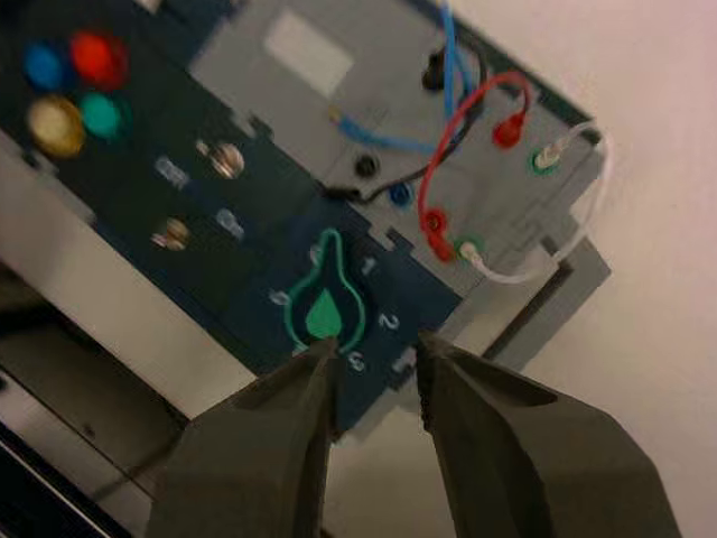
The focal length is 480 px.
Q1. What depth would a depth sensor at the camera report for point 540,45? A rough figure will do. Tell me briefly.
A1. Roughly 32 cm from the viewpoint.

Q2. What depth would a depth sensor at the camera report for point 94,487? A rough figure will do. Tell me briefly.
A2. Roughly 48 cm from the viewpoint.

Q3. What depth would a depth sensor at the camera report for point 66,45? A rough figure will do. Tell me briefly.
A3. Roughly 28 cm from the viewpoint.

